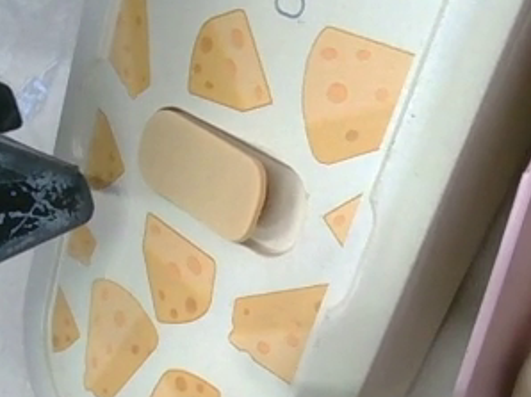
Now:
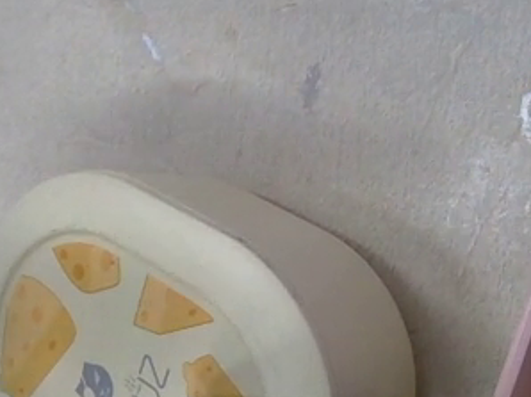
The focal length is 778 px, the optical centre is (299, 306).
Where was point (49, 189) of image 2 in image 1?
out of view
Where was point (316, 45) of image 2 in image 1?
out of view
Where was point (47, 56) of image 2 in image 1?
out of view
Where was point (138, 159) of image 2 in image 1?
out of view
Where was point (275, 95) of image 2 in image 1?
out of view
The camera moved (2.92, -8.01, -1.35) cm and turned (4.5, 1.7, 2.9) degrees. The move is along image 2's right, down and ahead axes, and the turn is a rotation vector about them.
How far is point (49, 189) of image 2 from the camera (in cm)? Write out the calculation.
In image 1: out of view, so can't triangulate
Estimated depth ≈ 16.7 cm
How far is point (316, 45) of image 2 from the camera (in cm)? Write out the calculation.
In image 1: out of view, so can't triangulate
Estimated depth ≈ 18.4 cm
